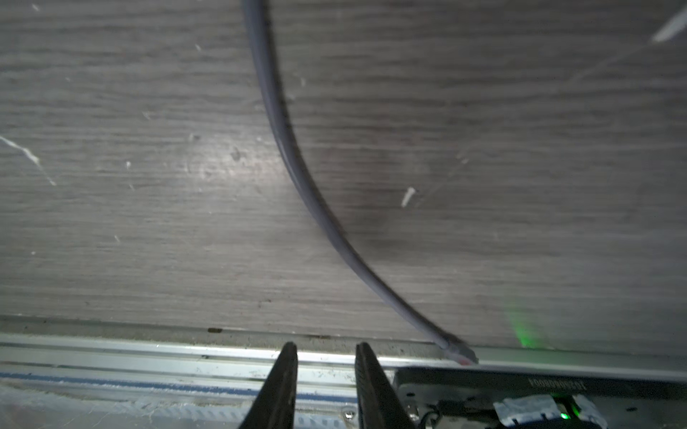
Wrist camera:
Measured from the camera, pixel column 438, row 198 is 9.2 cm away.
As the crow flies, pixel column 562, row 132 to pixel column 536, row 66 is 2.3 cm.
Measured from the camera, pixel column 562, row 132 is 7.6 cm away.
